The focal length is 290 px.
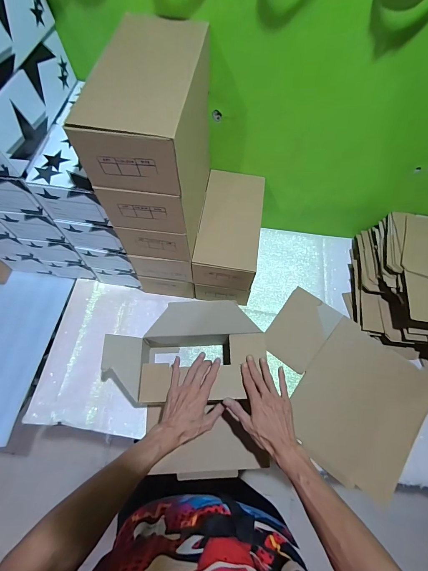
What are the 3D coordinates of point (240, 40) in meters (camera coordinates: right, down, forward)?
(0.044, -0.405, 0.472)

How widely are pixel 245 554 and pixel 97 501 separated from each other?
19.8 cm

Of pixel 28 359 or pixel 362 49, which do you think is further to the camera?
pixel 28 359

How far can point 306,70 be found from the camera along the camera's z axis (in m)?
0.50

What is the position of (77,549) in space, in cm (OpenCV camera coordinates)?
(-16.0, 30.8, 33.4)

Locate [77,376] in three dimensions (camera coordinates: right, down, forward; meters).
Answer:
(-0.334, 0.223, 0.700)

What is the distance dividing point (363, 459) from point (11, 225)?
899mm

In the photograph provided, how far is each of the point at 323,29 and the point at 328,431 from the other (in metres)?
0.77

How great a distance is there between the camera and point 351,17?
426 mm

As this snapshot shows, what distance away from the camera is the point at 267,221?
805 millimetres

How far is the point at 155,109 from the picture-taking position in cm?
37.9

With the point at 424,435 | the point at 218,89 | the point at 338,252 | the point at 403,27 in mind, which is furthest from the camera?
the point at 338,252

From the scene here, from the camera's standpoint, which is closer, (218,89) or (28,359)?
(218,89)

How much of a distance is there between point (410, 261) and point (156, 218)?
0.59 metres

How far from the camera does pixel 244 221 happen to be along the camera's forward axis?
64.0 centimetres

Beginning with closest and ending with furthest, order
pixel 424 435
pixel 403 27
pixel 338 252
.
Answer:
pixel 403 27, pixel 424 435, pixel 338 252

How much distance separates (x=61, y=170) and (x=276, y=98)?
414mm

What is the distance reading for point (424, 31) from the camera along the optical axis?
0.43 m

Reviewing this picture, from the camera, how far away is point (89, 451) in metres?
1.44

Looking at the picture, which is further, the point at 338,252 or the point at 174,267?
the point at 338,252

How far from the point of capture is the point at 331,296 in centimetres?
80.0

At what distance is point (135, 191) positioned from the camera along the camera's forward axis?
43.7 centimetres

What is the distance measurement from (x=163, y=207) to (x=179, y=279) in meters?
0.26
